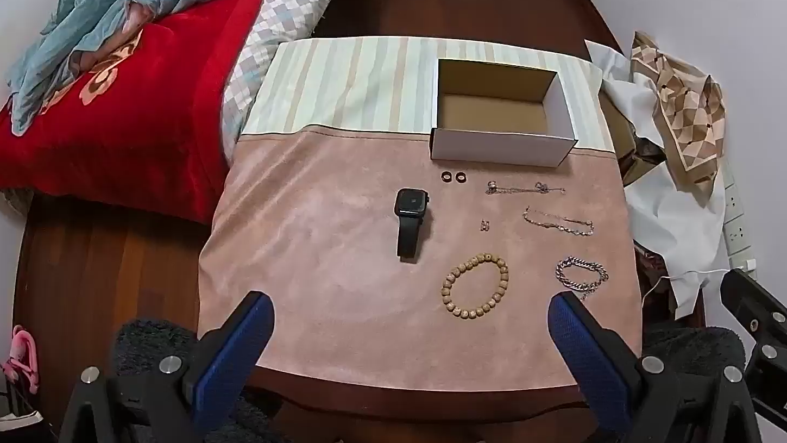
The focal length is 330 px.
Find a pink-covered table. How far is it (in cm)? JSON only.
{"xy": [326, 289], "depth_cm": 36.4}
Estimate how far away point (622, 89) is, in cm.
77.9
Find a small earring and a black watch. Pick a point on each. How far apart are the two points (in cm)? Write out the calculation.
Small earring: at (483, 226), depth ≈ 39.5 cm
Black watch: at (411, 219), depth ≈ 35.4 cm
Difference across the image ≈ 8.8 cm
Depth difference = 39.5 − 35.4 = 4.1 cm
Straight-line distance = √(difference across the image² + depth difference²) = √(8.8² + 4.1²) = 9.7 cm
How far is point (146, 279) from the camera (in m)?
0.774
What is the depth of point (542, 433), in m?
0.623
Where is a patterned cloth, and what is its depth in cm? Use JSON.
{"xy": [679, 110], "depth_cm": 68.8}
